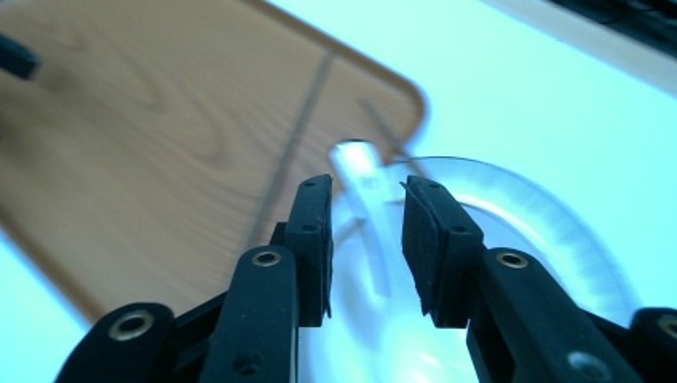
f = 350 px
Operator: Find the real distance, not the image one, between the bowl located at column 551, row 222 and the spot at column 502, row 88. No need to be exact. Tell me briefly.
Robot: Looks like 14 cm.
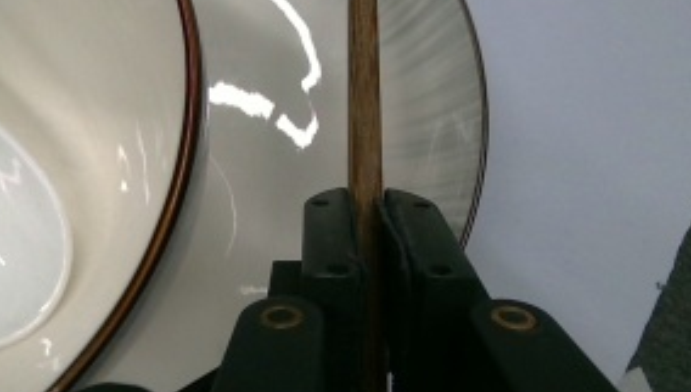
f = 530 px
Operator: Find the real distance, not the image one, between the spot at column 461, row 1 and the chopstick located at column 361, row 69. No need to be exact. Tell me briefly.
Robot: Looks like 4 cm.
